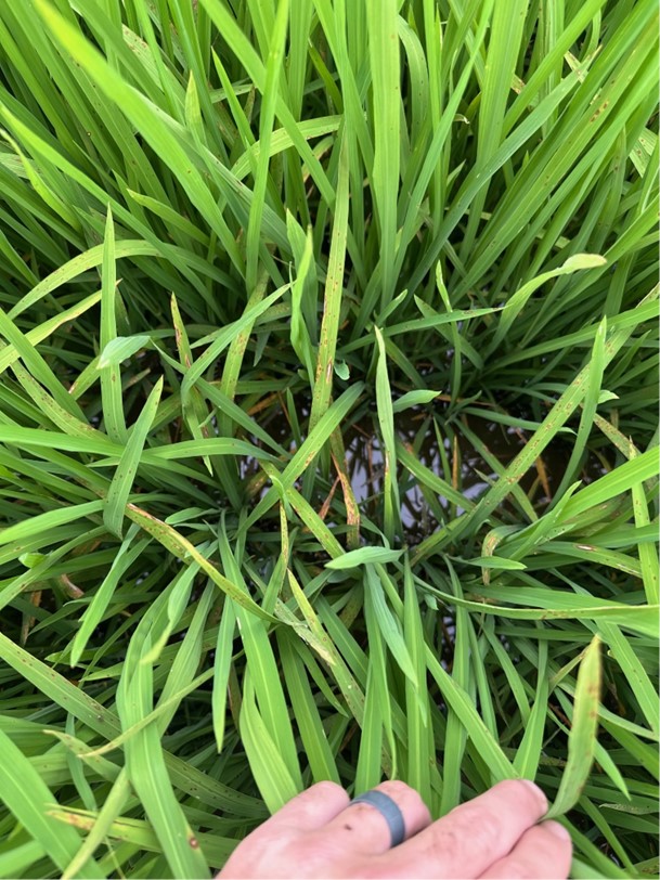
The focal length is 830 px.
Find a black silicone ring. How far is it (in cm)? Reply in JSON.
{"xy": [386, 813], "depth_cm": 28.3}
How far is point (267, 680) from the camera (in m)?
0.309
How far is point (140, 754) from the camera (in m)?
0.288
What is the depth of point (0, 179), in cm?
35.6
